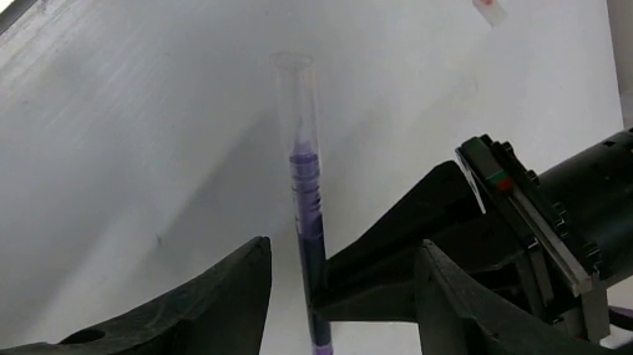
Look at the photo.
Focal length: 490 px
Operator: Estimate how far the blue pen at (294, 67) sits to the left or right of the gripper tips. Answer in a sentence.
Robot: The side offset from the fingertips to the blue pen at (294, 67) works out to 0.034 meters to the left.
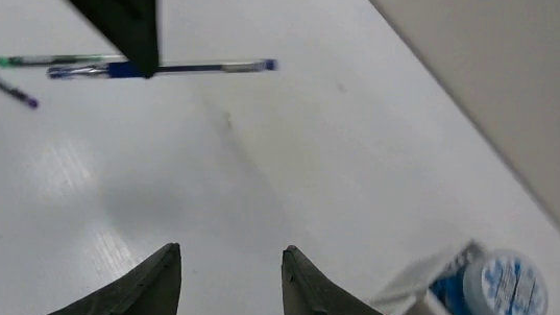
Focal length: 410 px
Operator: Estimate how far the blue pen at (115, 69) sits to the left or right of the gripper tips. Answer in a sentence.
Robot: The side offset from the fingertips to the blue pen at (115, 69) works out to 0.081 meters to the left.
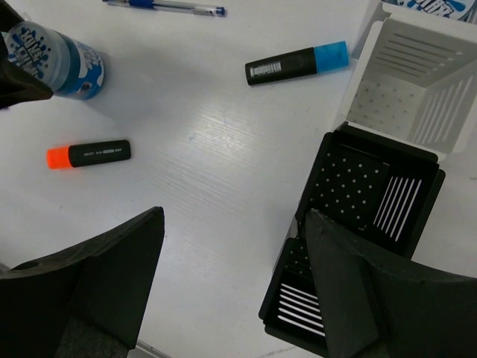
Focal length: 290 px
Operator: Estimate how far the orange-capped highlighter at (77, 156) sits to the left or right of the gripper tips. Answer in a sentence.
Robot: The side offset from the fingertips to the orange-capped highlighter at (77, 156) works out to 0.195 meters to the left.
